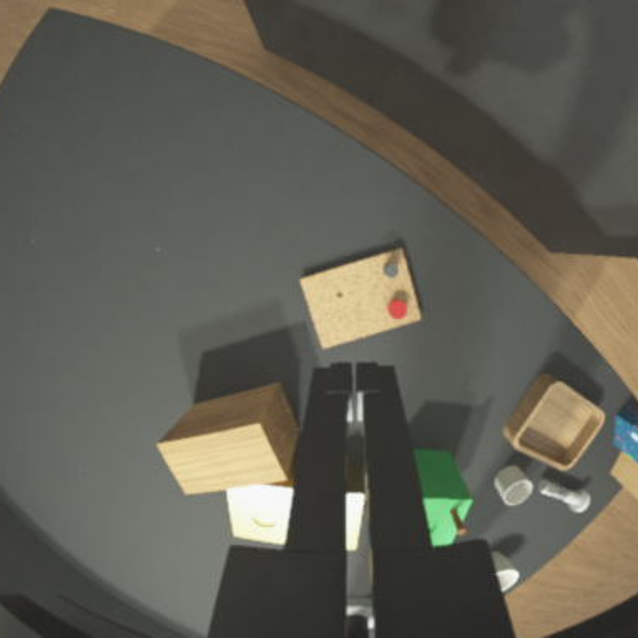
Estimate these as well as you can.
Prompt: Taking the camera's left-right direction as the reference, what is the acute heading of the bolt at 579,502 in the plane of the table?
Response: 30°

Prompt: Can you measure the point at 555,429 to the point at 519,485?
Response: 0.078 meters

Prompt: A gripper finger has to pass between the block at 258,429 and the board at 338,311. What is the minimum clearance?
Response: 0.054 meters

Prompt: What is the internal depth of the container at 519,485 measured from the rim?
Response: 0.025 meters

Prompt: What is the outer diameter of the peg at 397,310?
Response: 0.015 meters

